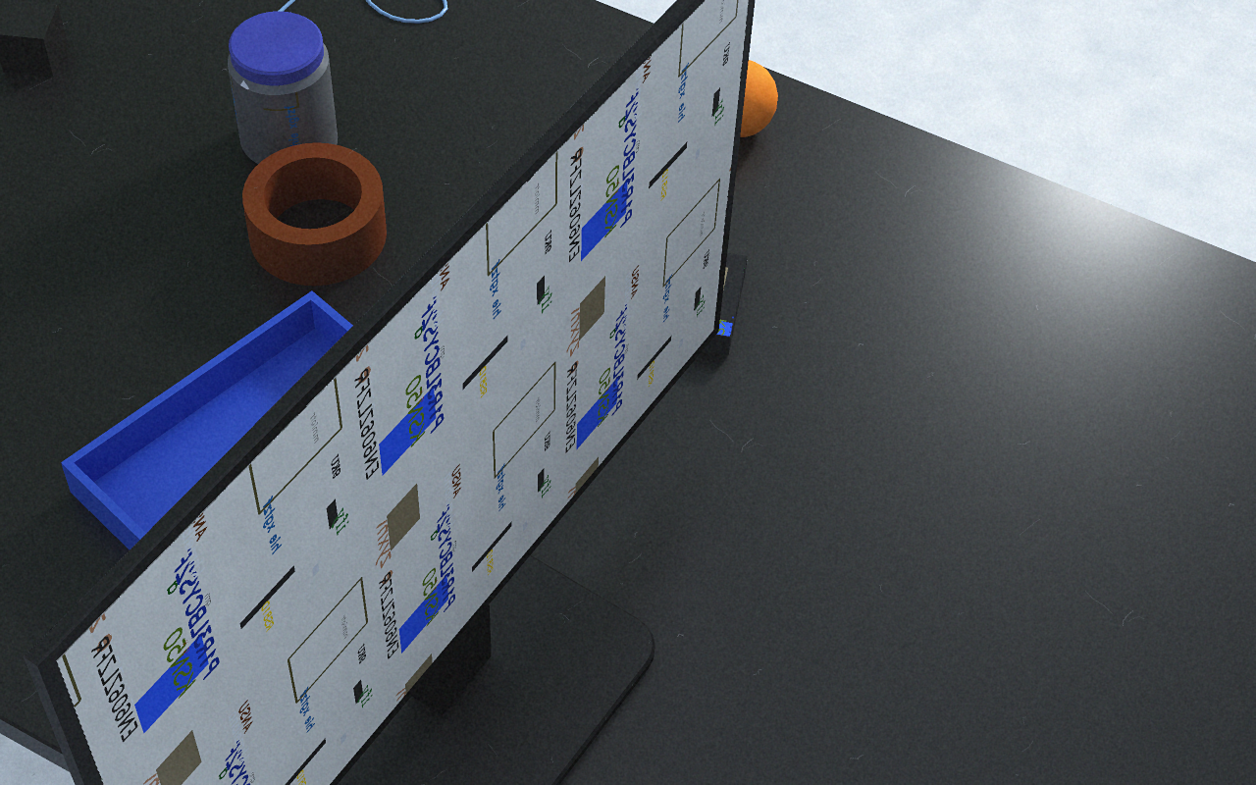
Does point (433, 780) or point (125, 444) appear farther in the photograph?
point (125, 444)

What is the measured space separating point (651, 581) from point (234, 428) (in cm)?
33.1

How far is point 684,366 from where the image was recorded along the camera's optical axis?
139.2 centimetres

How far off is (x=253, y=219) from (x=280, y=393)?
0.145 metres

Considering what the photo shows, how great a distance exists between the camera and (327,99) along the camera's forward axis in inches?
63.02

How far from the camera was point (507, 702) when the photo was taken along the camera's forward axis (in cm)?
133.9

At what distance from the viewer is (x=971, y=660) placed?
4.534 ft

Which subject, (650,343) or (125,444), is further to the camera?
(125,444)

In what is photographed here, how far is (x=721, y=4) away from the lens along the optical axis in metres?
1.136

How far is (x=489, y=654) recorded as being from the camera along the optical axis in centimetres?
135.5

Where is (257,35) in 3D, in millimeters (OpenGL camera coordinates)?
(-290, 279, -1572)

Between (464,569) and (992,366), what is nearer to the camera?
(464,569)

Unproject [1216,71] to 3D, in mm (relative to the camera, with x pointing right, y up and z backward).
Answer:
(870, 475, -2970)

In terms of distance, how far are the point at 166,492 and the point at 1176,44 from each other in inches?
79.84

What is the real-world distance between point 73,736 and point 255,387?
63.2 cm

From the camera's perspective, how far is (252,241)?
156.7 centimetres

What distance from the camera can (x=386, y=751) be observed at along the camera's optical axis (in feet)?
4.311
